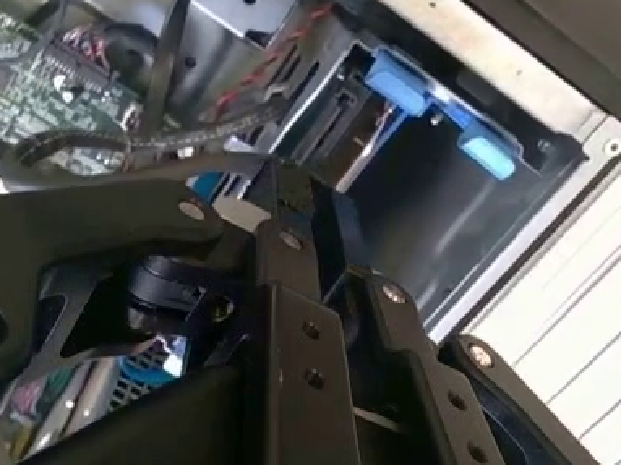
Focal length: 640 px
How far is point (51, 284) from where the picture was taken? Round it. approx. 9 cm
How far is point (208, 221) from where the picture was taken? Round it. approx. 11 cm
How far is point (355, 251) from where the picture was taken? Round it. approx. 14 cm
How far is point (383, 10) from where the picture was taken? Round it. approx. 17 cm
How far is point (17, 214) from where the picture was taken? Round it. approx. 9 cm
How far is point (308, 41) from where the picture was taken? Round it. approx. 22 cm
